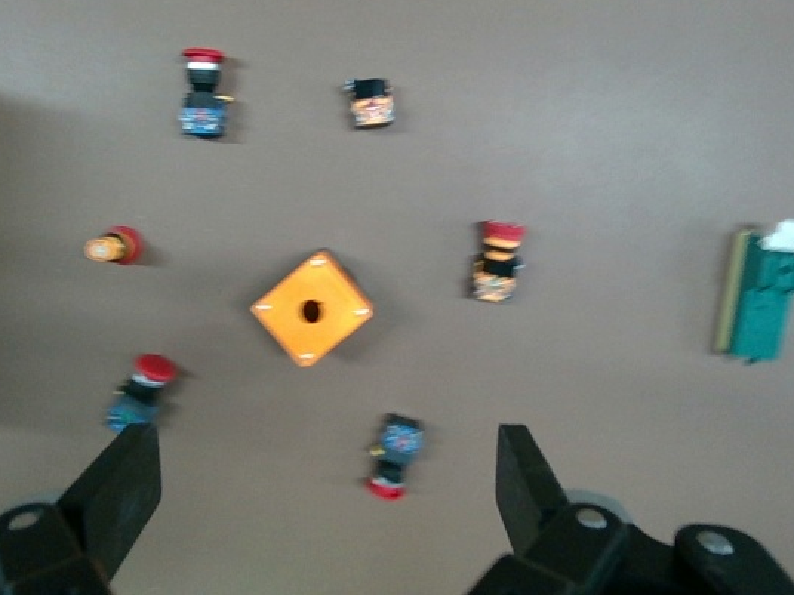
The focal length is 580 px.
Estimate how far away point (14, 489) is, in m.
0.602
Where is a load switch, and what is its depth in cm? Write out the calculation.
Position in the image: (765, 311)
Edges: (746, 359), (776, 223)
Size in pixels = √((776 - 746)² + (359 - 223)²) = 139 px
Physical size ≈ 13.6 cm
Distance from the camera = focal length × physical size / size in pixels = 580 × 13.6 / 139 = 56.7 cm
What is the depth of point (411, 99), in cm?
54.7
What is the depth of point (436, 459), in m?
0.590
